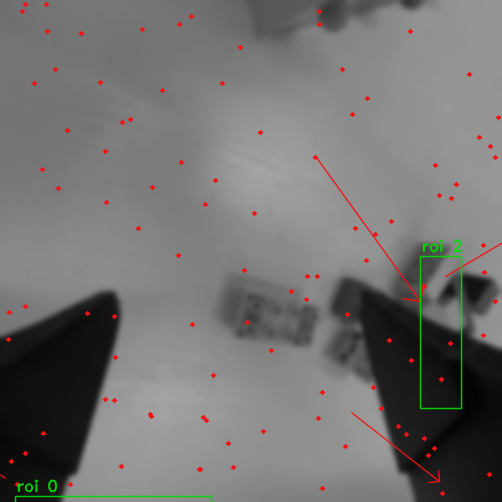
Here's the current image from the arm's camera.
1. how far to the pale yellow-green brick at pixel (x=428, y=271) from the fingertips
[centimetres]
I'd put it at 24.4 cm.
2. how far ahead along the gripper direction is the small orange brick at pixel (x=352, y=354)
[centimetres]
About 5.9 cm.
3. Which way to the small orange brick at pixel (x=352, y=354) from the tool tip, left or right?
That's right.
